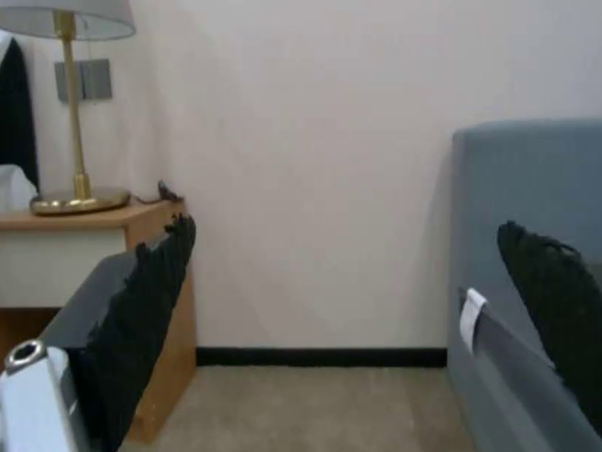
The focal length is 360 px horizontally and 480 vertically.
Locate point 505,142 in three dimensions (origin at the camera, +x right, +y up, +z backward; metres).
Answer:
(0.522, 0.160, -0.897)

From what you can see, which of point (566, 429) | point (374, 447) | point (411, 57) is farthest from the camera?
point (411, 57)

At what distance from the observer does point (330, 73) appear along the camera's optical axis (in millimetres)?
1070

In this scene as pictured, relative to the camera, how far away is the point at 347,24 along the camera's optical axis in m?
1.048

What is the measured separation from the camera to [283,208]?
44.66 inches

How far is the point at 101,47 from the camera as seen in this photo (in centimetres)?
114.6

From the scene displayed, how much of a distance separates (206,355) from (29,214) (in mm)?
580

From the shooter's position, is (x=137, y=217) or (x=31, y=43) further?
(x=31, y=43)

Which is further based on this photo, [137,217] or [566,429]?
[137,217]

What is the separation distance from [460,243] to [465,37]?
44.5cm

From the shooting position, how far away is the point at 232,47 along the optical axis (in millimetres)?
1098

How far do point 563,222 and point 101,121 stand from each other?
135.4 centimetres

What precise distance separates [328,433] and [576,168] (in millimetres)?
794

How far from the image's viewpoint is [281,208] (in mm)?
1135

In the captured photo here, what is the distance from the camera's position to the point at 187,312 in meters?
1.149

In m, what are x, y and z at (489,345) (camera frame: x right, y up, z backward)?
(0.361, -0.172, -0.670)

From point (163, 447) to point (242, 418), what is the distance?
200 millimetres

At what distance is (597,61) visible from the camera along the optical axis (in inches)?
38.09

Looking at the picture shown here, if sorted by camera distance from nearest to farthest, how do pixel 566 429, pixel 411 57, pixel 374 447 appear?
pixel 566 429 → pixel 374 447 → pixel 411 57

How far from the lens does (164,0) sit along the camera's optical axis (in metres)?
1.108

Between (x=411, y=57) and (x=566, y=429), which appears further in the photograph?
(x=411, y=57)

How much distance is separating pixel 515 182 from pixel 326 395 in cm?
67.1

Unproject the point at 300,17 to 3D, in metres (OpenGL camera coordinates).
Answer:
(0.000, 0.461, -1.063)
